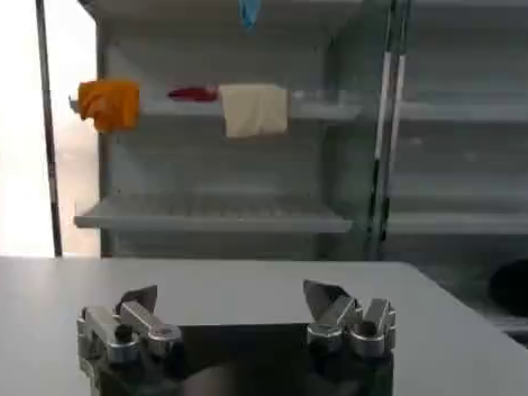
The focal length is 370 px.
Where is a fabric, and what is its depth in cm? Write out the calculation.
Position in the image: (254, 102)
Edges: (224, 111), (287, 111)
Size in pixels = 287 − 224 = 63 px
True size ≈ 19.3 cm
Depth = focal length × true size ÷ size in pixels = 370 × 19.3 ÷ 63 = 113.3 cm
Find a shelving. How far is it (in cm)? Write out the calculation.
Position in the image: (134, 212)
Edges: (86, 211), (337, 215)
Size in pixels = √((337 − 86)² + (215 − 211)²) = 251 px
True size ≈ 86.8 cm
Depth = focal length × true size ÷ size in pixels = 370 × 86.8 ÷ 251 = 128.0 cm
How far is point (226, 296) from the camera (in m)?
0.526
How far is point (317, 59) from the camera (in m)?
1.489
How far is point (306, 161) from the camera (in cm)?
154.5
